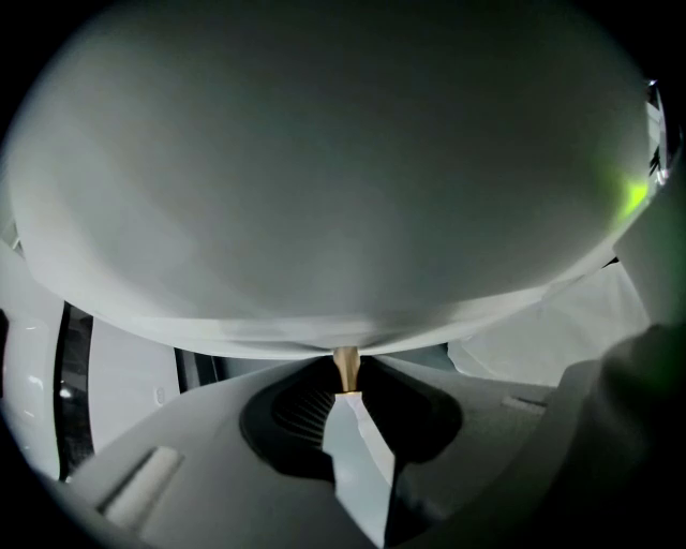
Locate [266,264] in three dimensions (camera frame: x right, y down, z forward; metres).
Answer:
(-0.024, -0.004, 0.046)

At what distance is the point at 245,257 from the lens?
0.145ft

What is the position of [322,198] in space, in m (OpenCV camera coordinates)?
(-0.006, -0.019, 0.037)

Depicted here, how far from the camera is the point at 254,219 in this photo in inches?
1.52

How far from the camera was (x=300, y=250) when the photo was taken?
0.044 m

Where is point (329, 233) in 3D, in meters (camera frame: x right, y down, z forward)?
(-0.004, -0.012, 0.042)

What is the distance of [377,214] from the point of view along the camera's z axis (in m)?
0.041

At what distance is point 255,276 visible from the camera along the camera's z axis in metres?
0.048

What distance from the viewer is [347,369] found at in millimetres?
90

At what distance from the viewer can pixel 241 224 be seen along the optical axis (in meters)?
0.039

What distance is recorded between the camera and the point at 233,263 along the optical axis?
0.045 metres

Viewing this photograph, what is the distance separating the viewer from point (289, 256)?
0.149ft

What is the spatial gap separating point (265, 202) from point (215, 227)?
0.018 metres

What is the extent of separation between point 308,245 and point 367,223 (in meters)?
0.017
